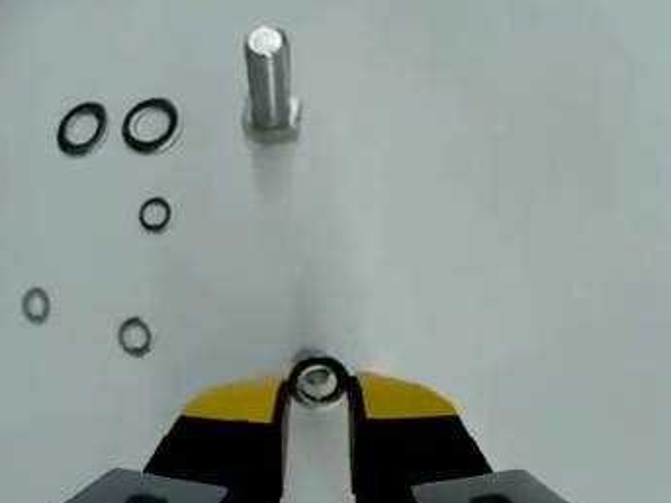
<question>Give me the depth of the large bolt at pixel x=270, y=83.
A) 27.8 centimeters
B) 16.9 centimeters</question>
<answer>B</answer>
<question>The spot at x=112, y=159: less than 30 centimeters from camera?
A) Yes
B) No</question>
<answer>A</answer>
<question>Distance of the spot at x=24, y=241 from the lens?
A) 30.6 centimeters
B) 18.5 centimeters
C) 50.8 centimeters</question>
<answer>B</answer>
<question>Report the depth value at the spot at x=87, y=2.
A) 22.3 centimeters
B) 43.1 centimeters
C) 83.3 centimeters</question>
<answer>A</answer>
